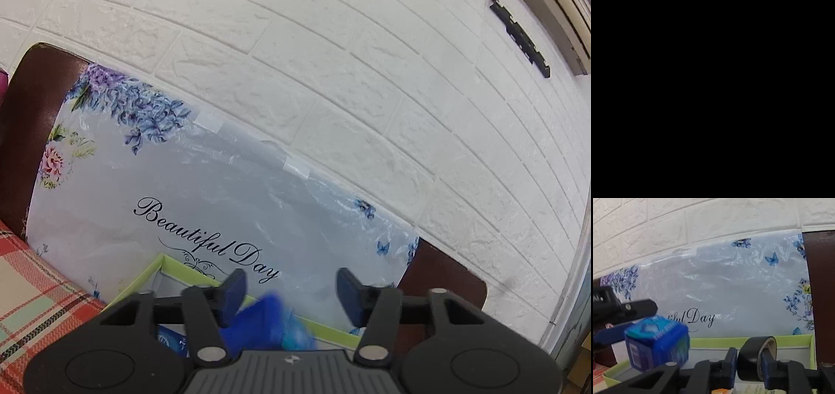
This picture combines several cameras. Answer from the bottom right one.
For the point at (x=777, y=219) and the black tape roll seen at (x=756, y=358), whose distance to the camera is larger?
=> The point at (x=777, y=219).
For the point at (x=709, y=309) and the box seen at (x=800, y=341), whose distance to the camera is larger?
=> The point at (x=709, y=309).
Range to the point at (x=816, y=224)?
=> ~26 cm.
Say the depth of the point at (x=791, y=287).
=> ~27 cm.
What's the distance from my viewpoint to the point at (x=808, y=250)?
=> ~25 cm.
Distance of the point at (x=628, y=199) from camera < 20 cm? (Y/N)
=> N.
